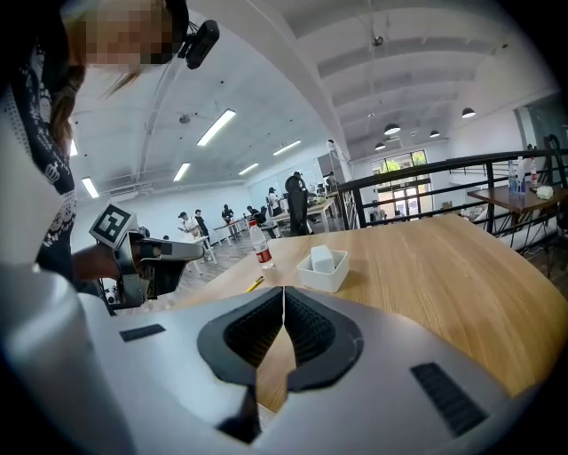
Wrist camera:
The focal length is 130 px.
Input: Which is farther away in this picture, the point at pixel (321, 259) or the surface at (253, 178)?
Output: the surface at (253, 178)
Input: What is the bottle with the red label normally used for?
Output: It is normally used for holding a drink.
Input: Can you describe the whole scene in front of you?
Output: A wooden table holds a white container with a pale block-like item in it, a bottle with a red cap and label, and a small yellow object, with my gripper's jaws in the foreground. A person leans in at the left beside another gripper-like device with a black-and-white marker on it. Behind the table is a large white room with ceiling lights, black railings and several people standing near other tables.
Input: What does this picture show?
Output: It shows a wide-angle view over my gripper of a wooden table with a bottle and a white container on it, in a large bright room with people in the background.
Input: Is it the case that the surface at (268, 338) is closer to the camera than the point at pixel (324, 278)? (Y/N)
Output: Y
